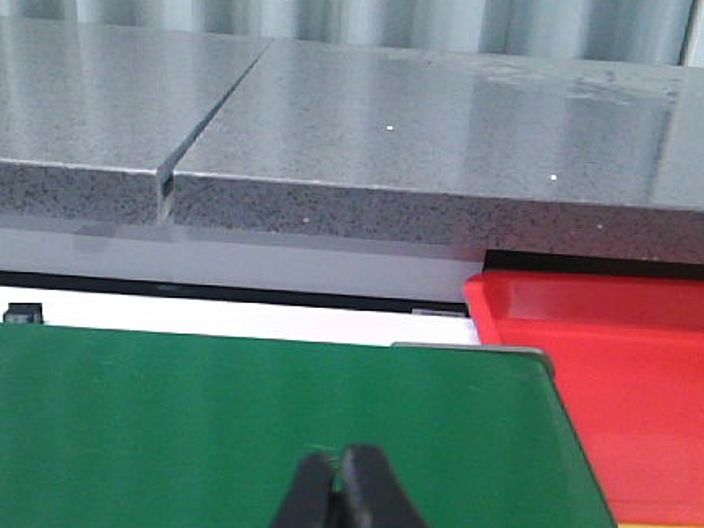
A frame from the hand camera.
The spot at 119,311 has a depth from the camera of 539 millimetres.
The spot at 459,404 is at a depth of 342 millimetres.
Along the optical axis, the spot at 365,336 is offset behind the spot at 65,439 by 238 millimetres.
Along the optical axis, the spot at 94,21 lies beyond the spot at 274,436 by 745 millimetres.
